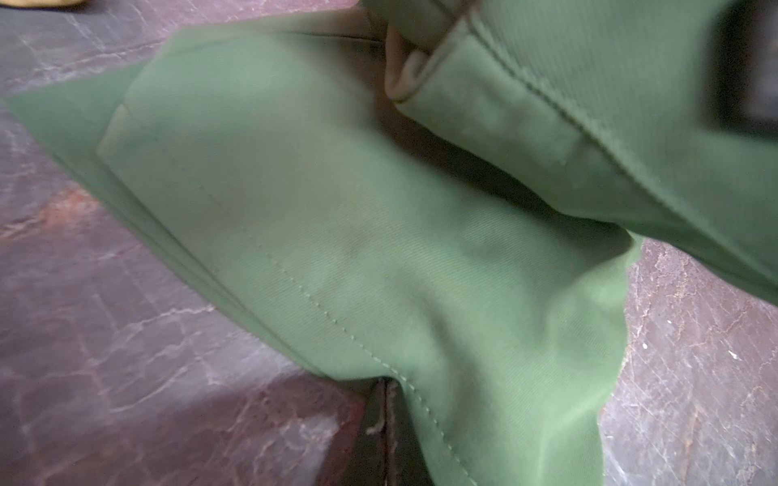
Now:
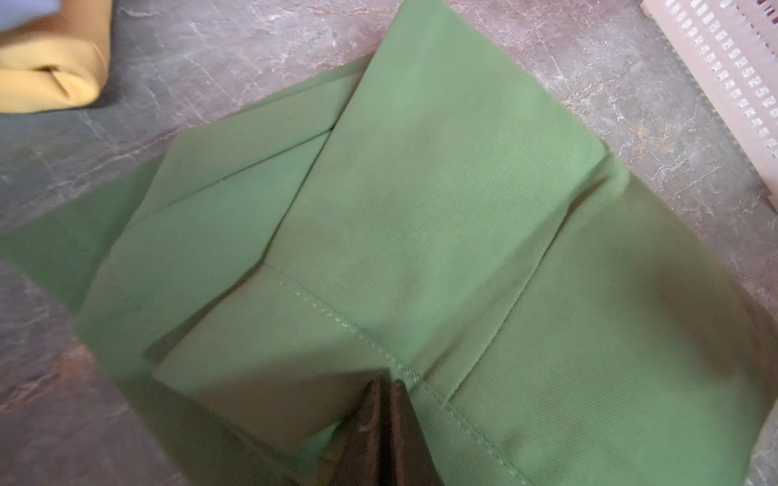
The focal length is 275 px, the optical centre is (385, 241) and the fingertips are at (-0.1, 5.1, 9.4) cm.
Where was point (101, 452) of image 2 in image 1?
[89, 288]
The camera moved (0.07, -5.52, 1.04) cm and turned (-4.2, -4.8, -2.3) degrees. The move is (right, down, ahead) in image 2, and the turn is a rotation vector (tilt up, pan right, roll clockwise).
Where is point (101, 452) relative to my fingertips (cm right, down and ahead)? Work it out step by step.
Match in image 1: (89, 288)
Lens distortion: small
With the camera's turn undone = (89, 288) rotated by (4.2, 4.8, 2.3) degrees = (136, 254)
Disparity in y = 254 - 452 = -198 px
Pixels from centre = 254 - 241 = 13 px
Depth = (focal length × move down - pixels from centre × move ahead) / disparity = (275 × (-5.52) - 13 × 1.04) / (-198) = (-1518 - 13.52) / (-198) = -1531.52 / (-198) = 7.7 cm
Right of the camera ≈ -8.0 cm
Down from the camera ≈ 5.6 cm
Offset = (right, down, depth) - fingertips = (-8.0, 5.6, 7.7) - (-0.1, 5.1, 9.4) = (-7.9, 0.5, -1.7) cm
If I closed now, would that point be between the fingertips? no
